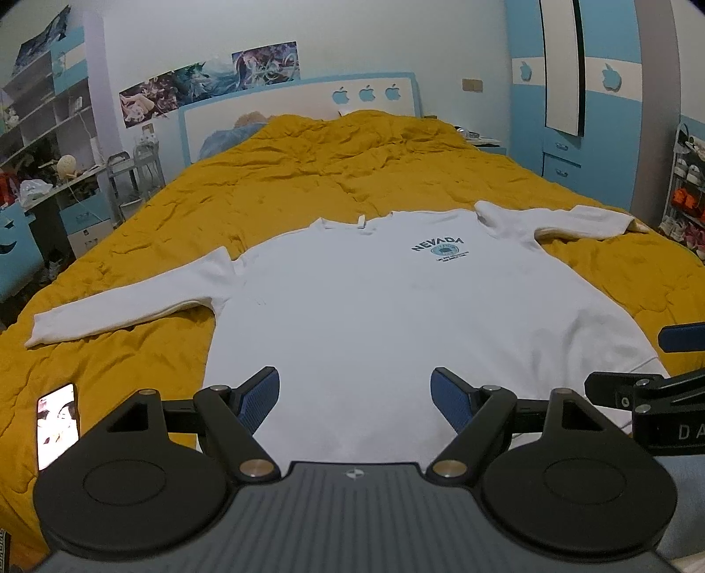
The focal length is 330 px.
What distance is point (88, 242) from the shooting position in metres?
1.630

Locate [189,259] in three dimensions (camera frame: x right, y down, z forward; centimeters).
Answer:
(-33.8, -7.4, 61.7)

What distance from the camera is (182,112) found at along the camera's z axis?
172.7 cm

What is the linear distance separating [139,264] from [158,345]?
354 millimetres

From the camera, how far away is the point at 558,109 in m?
1.562

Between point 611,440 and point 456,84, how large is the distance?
2566mm

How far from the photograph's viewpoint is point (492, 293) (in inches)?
15.80

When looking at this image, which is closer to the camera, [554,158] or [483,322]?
[483,322]

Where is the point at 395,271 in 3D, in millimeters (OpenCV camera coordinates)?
(64, -36, 494)

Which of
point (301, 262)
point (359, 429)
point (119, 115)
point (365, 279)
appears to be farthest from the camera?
point (119, 115)

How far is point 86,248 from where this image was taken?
1643 mm

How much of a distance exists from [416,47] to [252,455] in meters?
2.494

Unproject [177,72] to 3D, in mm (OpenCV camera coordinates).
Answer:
(-1175, -1486, 1584)

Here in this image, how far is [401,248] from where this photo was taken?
56.4 cm

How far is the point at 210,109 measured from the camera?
5.779ft

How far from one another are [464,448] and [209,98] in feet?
7.677

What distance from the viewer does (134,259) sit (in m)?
0.659

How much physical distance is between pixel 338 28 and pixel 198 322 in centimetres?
217.0

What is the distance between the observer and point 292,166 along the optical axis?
54.16 inches

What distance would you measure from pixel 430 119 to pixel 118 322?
192.5cm

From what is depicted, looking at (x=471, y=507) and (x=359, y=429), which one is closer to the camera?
(x=471, y=507)

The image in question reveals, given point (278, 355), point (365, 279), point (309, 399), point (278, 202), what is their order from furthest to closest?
point (278, 202) > point (365, 279) > point (278, 355) > point (309, 399)

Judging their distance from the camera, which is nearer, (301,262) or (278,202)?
(301,262)
